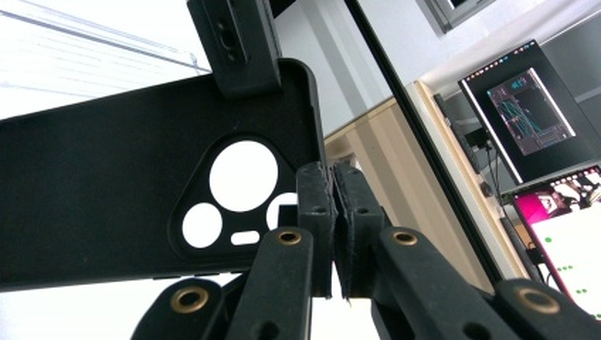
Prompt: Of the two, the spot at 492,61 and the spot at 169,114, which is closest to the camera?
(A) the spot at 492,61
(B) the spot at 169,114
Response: (B) the spot at 169,114

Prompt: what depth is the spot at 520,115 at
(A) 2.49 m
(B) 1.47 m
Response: (B) 1.47 m

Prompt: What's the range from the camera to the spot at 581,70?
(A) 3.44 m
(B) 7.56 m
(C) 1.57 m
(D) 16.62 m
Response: (C) 1.57 m

